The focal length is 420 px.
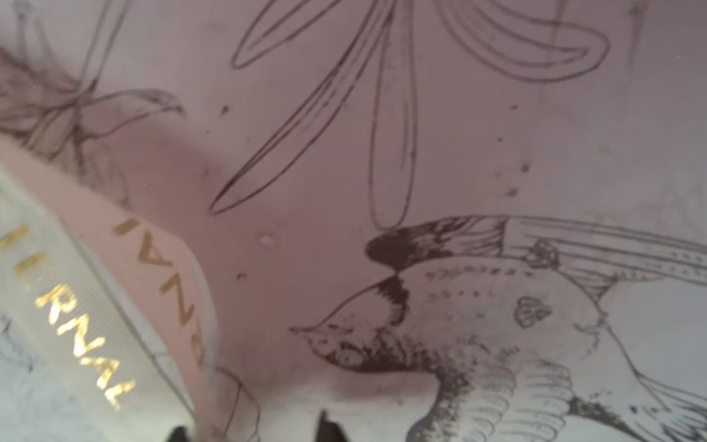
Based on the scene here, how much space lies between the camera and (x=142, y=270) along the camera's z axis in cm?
9.1

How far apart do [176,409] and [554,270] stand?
0.095m

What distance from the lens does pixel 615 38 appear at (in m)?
0.092

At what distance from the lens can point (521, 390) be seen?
11.6 centimetres

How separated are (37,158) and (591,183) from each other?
117mm

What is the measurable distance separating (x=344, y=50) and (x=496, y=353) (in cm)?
7.5

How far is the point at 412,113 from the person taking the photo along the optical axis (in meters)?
0.090

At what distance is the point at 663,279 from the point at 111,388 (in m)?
0.131

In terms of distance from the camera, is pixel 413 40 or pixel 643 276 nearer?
pixel 413 40

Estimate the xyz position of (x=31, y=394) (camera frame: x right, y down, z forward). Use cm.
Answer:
(-8.4, 4.3, 9.7)

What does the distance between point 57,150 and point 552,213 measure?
0.107 metres

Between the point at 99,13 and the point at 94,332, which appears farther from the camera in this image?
the point at 94,332

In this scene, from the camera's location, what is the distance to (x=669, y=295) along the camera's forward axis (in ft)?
0.371

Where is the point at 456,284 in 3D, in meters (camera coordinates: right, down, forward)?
(0.022, 0.013, 0.105)

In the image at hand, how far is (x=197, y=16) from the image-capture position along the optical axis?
0.077 m

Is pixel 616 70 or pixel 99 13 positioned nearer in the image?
pixel 99 13

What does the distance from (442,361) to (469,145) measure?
49mm

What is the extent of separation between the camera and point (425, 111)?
3.57 inches

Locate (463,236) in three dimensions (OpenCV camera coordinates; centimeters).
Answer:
(2.2, 0.3, 10.1)

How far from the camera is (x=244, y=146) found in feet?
0.284

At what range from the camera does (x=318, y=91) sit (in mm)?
86
